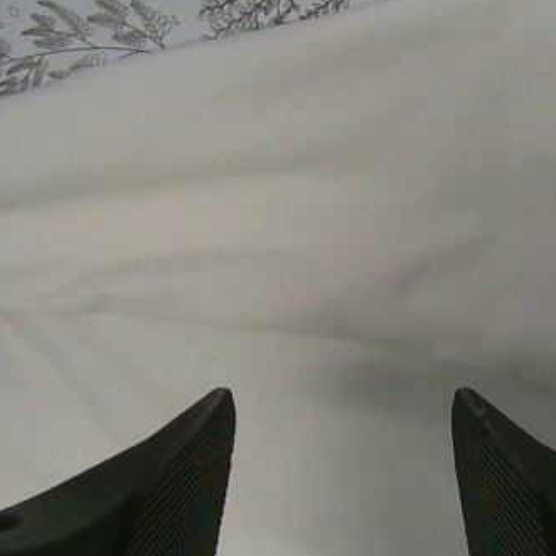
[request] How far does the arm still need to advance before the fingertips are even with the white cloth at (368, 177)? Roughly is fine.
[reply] 7cm
